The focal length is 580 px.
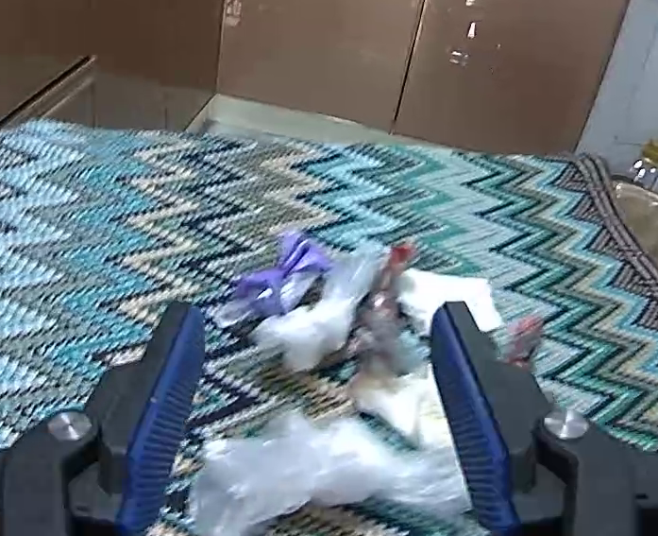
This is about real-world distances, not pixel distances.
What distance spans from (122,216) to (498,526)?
382 mm

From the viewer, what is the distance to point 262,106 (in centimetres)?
136.5

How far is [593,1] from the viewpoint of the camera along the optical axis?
1.06 metres

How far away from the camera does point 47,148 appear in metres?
0.43

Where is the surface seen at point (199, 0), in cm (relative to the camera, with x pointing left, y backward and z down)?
(26.1, -104.8, -52.7)

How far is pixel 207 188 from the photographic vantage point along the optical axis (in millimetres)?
450

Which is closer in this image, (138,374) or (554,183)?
(138,374)

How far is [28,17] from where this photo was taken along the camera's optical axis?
0.53 m

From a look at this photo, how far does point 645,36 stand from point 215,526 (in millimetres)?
1159

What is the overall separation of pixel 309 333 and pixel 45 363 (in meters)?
0.15

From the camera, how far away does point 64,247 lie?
371 millimetres

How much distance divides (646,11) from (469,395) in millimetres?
1194

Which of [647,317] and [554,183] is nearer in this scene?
[647,317]

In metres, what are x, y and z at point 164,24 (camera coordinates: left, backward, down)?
(0.289, -0.917, -0.417)

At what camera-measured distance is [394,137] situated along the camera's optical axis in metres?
1.36

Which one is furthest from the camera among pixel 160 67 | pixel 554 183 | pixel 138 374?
pixel 160 67

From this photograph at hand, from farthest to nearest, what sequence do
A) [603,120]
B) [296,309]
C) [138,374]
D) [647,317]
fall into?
[603,120] > [647,317] > [296,309] > [138,374]

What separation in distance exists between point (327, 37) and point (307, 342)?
1056 mm

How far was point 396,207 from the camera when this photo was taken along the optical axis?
0.47m

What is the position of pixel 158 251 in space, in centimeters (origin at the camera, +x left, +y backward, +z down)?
(11.7, -38.9, -0.9)

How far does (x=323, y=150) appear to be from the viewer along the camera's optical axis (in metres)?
0.51

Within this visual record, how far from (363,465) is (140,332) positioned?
15.7 centimetres
